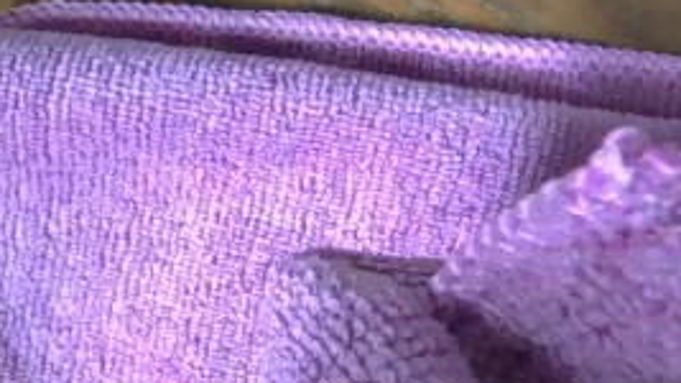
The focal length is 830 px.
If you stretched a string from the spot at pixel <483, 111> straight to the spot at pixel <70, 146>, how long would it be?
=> 8cm
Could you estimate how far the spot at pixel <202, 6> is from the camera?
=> 16cm
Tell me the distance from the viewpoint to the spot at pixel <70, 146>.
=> 15cm
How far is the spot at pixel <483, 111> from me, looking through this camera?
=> 15cm
